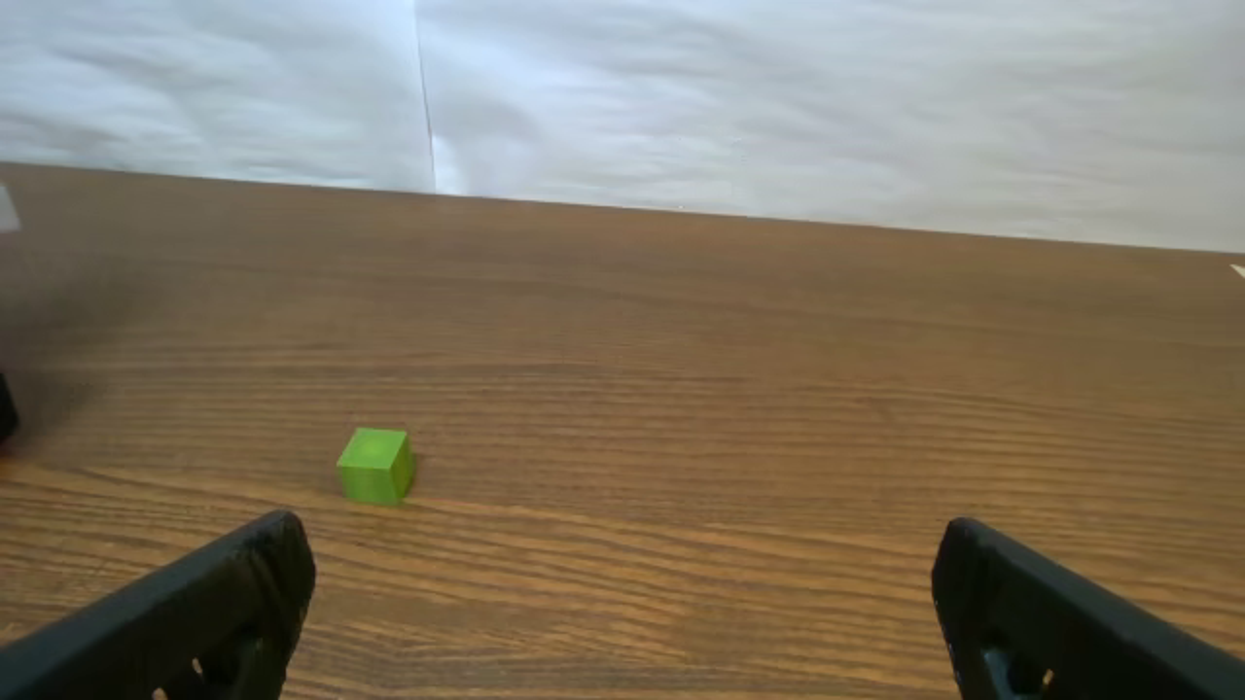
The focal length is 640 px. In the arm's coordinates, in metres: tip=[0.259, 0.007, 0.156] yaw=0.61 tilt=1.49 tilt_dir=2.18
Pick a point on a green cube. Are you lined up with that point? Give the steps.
Green cube: pixel (378, 463)
Spot straight below the gripper: below the picture
Offset right in the picture: about -0.116 m
Offset up in the picture: about 0.164 m
Picture right, in the arm's axes = (cos(yaw), sin(yaw)) = (cos(0.61), sin(0.61)) = (0.820, 0.573)
Picture up, in the arm's axes = (-sin(yaw), cos(yaw)) = (-0.573, 0.820)
Move = offset right * picture right + offset up * picture up = -0.116 * (0.820, 0.573) + 0.164 * (-0.573, 0.820) = (-0.189, 0.068) m
New position = tip + move = (0.259, 0.007) + (-0.189, 0.068) = (0.070, 0.075) m
Distance to move = sqrt((-0.189)^2 + 0.068^2) = 0.201 m
Lined up (within 0.02 m)? 0.201 >= 0.02, so no
